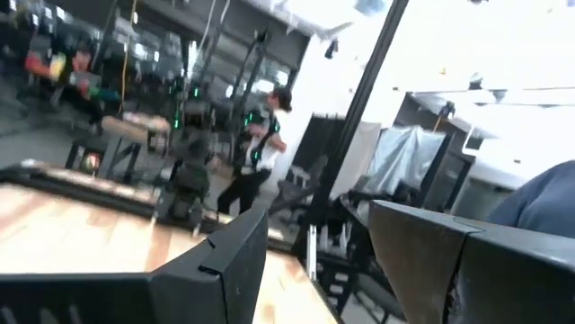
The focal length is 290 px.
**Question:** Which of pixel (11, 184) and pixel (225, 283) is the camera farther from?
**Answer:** Pixel (11, 184).

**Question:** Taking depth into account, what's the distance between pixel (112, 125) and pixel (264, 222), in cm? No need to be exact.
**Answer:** Around 193 centimetres.

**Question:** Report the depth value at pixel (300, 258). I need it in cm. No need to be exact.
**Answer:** Around 88 centimetres.

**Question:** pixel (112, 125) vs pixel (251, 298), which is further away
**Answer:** Pixel (112, 125).

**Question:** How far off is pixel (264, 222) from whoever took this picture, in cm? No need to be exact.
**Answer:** Around 10 centimetres.

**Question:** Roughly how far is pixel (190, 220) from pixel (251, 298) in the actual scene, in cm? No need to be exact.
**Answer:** Around 74 centimetres.

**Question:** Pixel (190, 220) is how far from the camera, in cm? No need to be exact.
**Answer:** Around 76 centimetres.

